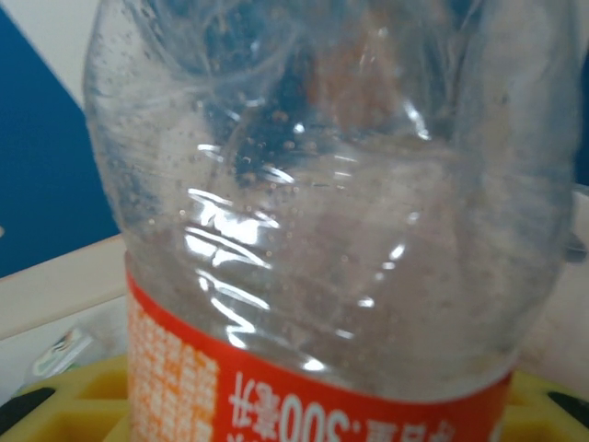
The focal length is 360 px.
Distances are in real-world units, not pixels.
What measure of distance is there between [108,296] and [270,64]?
57.0cm

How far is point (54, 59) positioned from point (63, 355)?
405 mm

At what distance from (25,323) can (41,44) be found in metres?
0.52

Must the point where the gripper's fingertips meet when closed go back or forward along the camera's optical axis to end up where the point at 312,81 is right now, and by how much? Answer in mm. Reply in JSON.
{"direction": "forward", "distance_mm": 154}

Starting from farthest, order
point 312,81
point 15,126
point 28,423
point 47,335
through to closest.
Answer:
point 47,335, point 15,126, point 312,81, point 28,423

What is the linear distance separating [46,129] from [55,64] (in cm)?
8.4

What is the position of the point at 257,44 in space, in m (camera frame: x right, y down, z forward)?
(-0.025, -0.123, 0.252)

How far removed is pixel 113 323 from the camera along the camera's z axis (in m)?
0.61

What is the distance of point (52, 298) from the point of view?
2.064 ft

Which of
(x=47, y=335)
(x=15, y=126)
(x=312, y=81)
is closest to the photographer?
(x=312, y=81)

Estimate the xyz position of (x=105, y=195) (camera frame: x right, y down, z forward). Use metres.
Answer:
(-0.268, -0.036, 0.514)

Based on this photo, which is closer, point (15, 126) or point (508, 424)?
point (508, 424)

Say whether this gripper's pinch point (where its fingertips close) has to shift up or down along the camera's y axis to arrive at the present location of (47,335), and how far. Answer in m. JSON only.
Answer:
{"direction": "down", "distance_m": 0.170}

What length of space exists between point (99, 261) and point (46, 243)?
8.1cm

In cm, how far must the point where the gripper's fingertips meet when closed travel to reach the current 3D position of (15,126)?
48.6

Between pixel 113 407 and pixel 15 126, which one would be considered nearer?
pixel 113 407

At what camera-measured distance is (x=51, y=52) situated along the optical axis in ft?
1.25

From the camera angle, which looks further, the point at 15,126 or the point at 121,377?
the point at 15,126

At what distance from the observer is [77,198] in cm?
50.6

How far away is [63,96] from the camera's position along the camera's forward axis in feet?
1.35

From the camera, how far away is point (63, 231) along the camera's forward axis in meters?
0.54

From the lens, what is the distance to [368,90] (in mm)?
246

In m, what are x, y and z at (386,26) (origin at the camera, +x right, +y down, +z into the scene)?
(0.064, -0.131, 0.242)

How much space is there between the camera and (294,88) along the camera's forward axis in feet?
0.82

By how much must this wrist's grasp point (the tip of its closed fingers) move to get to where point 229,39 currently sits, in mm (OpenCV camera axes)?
(-46, -161, 159)

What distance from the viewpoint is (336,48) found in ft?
0.81

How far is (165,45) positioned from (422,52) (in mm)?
178
